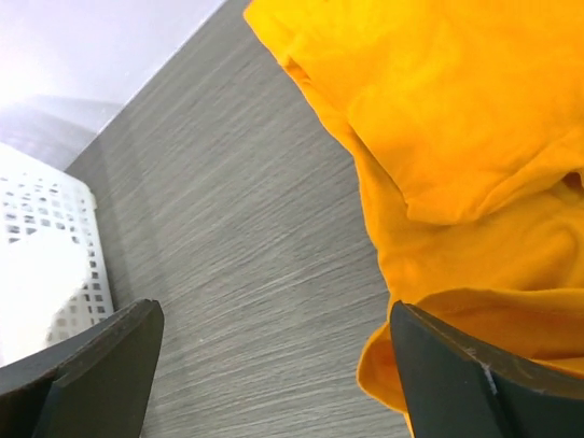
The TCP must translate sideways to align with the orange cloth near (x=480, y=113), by 0.088 m to the right.
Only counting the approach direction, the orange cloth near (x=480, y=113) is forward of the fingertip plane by 0.083 m.
